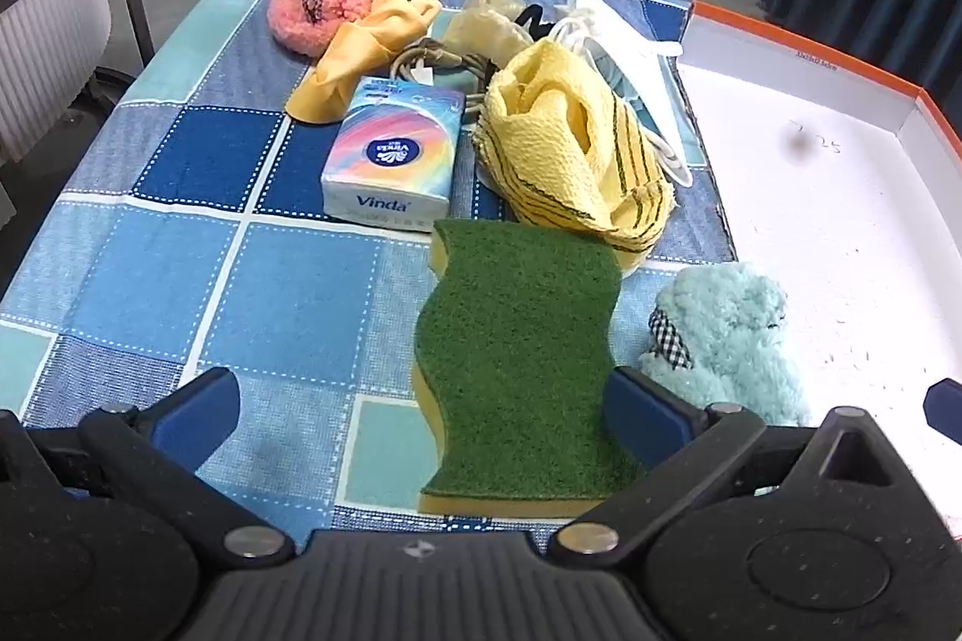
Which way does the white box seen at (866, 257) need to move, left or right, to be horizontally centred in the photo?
left

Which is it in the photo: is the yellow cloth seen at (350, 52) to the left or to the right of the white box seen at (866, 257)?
left

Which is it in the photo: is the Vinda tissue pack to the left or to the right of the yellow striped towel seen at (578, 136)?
left

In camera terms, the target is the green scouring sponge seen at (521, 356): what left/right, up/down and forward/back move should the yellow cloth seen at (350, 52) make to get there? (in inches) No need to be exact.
right 2 inches; down 5 inches; back 3 inches

